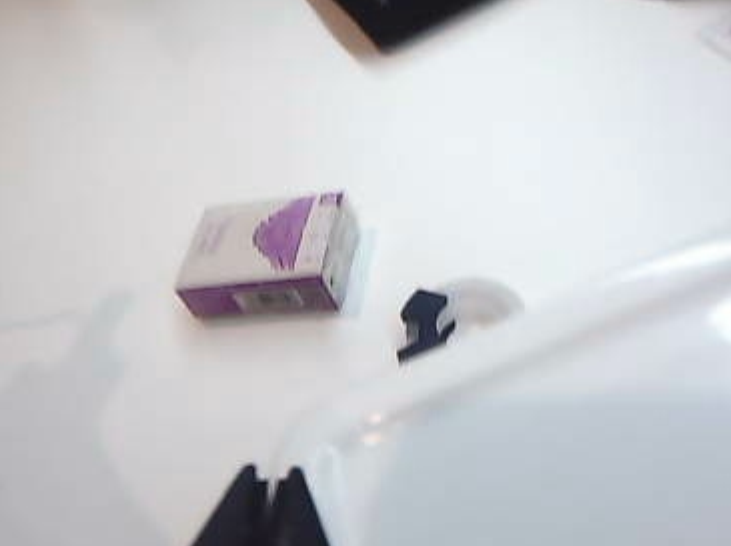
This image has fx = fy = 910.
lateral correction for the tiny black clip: right 3.0 centimetres
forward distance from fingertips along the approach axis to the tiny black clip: 21.8 centimetres
